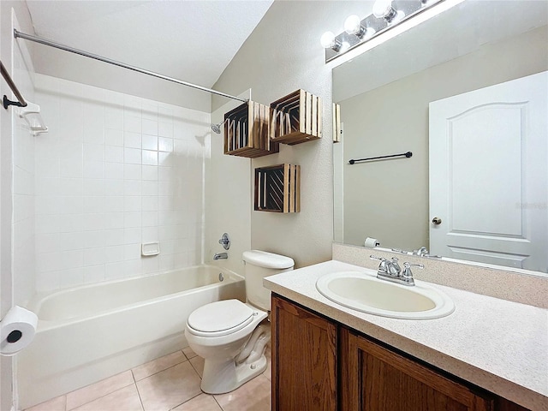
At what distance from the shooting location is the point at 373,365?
2.33 ft

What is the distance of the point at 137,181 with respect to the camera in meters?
2.29

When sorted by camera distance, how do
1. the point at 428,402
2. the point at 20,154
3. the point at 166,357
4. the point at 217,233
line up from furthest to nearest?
the point at 217,233, the point at 166,357, the point at 20,154, the point at 428,402

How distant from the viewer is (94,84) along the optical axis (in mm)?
2072

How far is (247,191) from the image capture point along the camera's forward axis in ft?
7.01

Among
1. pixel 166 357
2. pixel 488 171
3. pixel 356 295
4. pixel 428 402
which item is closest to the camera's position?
pixel 428 402

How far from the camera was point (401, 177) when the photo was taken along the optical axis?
120 centimetres

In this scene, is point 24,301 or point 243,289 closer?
point 24,301

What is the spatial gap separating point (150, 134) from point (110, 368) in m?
1.92

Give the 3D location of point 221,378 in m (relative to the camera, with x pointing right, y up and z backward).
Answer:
(-0.32, -1.04, -1.47)

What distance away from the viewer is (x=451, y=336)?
635 mm

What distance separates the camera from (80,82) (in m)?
2.01

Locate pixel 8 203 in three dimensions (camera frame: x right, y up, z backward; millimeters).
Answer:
(-1326, 11, -1214)

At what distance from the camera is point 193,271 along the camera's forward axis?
2.58 meters

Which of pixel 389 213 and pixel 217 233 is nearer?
pixel 389 213

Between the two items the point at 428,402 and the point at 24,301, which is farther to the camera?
the point at 24,301

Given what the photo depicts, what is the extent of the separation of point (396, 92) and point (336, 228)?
0.78 meters

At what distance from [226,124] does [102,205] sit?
1.31 m

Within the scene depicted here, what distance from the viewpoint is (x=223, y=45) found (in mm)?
2180

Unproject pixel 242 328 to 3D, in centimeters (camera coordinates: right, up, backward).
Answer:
(-18, -72, -141)

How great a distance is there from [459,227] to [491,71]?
61cm

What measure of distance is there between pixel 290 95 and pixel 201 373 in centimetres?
187

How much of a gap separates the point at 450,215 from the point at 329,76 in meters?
1.02
